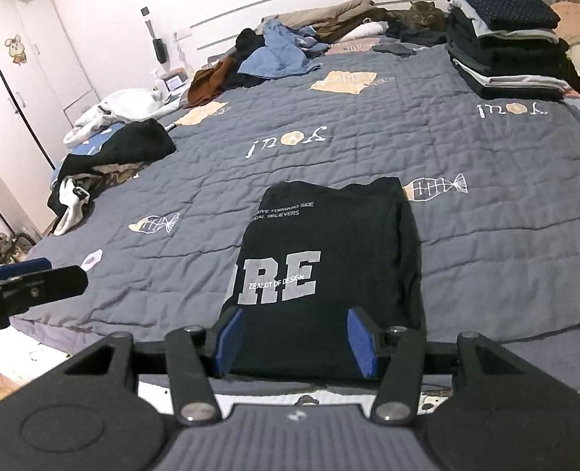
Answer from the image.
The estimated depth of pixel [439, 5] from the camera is 53.2 inches.
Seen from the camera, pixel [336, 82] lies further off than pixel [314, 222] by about 20.8 inches.
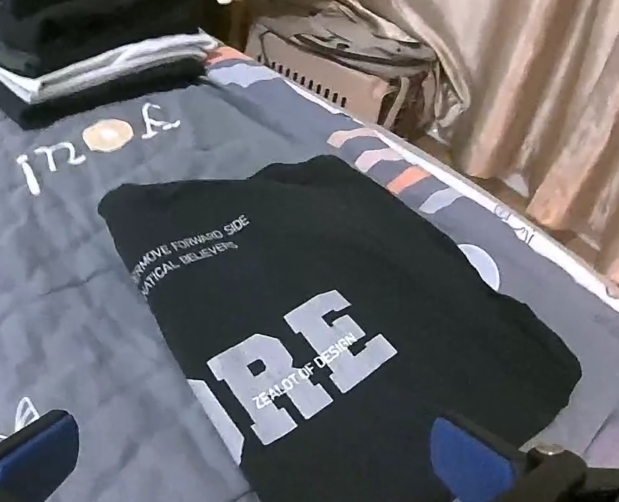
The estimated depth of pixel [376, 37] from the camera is 50.2 inches.
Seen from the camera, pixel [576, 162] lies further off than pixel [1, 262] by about 23.6 inches.
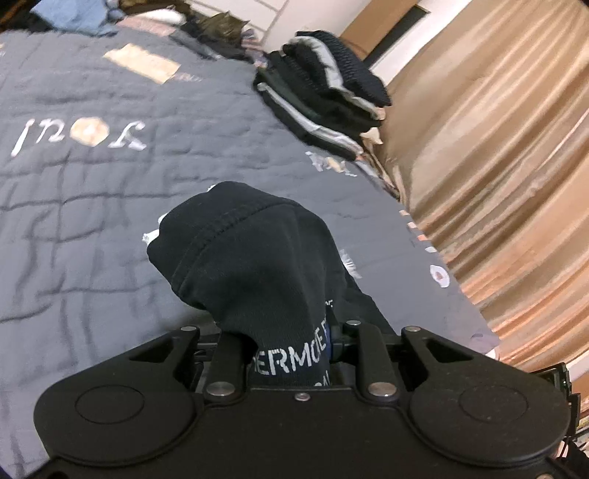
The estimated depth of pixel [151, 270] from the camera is 8.6 inches.
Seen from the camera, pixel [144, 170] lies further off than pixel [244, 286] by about 7.7 inches.
